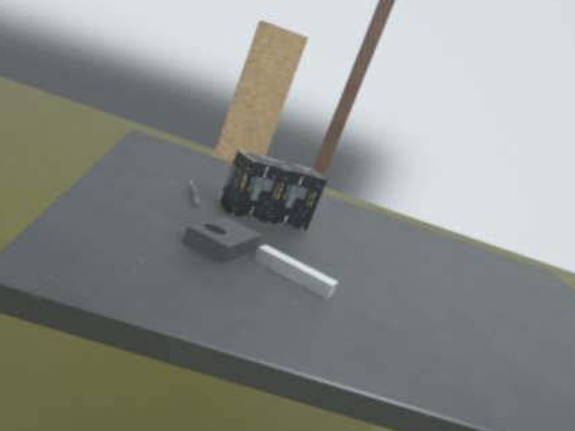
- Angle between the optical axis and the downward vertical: 76°
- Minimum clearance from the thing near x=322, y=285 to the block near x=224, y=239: 0.015 metres
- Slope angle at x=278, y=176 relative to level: 90°
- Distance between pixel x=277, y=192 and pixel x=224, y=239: 0.228 metres
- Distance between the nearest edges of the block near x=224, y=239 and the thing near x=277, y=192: 0.092 metres
